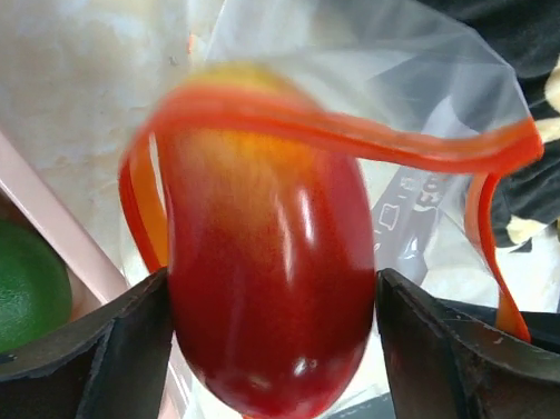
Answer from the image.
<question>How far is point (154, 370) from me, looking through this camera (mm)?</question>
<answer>The camera is 123 millimetres from point (154, 370).</answer>
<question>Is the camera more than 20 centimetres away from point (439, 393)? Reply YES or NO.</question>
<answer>NO.</answer>
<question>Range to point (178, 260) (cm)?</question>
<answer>The depth is 11.0 centimetres.</answer>
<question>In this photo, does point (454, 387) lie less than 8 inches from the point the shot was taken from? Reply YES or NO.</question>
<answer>YES.</answer>
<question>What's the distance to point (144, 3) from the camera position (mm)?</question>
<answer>I'd estimate 290 millimetres.</answer>
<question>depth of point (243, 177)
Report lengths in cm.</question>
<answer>Somewhere near 9.6 centimetres.</answer>
